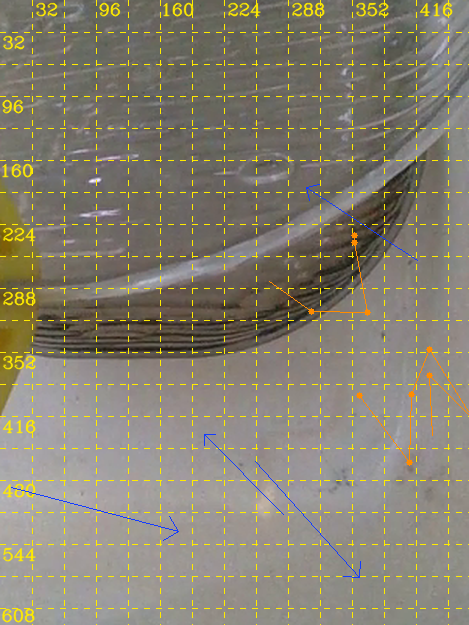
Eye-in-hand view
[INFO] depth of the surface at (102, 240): 140 mm.
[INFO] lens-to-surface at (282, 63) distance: 143 mm.
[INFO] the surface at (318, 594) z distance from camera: 168 mm.
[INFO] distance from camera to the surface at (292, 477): 172 mm.
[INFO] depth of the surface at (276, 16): 146 mm.
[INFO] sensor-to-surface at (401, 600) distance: 165 mm.
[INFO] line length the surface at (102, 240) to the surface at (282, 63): 60 mm.
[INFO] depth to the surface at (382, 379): 170 mm.
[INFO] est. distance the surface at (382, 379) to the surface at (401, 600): 59 mm.
